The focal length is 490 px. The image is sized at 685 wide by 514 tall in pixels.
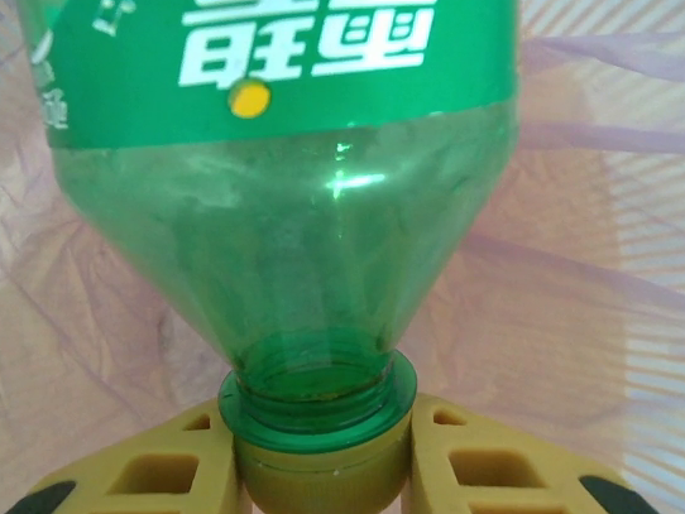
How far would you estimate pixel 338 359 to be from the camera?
73 millimetres

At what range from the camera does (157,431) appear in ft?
0.253

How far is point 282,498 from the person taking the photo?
2.99 inches

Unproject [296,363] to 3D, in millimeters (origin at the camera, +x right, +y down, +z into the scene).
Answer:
(-7, 15, 72)

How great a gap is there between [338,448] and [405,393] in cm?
1.5

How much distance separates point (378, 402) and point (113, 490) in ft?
0.128

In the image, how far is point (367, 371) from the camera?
7.6cm

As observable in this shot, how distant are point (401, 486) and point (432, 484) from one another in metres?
0.018

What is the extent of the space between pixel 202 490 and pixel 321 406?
0.067 ft

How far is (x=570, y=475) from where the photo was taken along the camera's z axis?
6.5 cm

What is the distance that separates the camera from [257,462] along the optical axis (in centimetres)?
7.5

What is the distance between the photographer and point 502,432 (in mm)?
76

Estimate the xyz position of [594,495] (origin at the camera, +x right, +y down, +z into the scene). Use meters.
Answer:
(0.030, 0.028, 0.060)

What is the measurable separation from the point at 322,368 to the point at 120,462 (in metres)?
0.031

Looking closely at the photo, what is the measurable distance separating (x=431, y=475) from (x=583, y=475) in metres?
0.019

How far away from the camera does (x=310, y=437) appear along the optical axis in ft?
0.240

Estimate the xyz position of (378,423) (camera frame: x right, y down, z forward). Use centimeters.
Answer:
(0.5, 2.5, 7.6)

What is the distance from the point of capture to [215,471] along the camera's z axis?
0.217ft
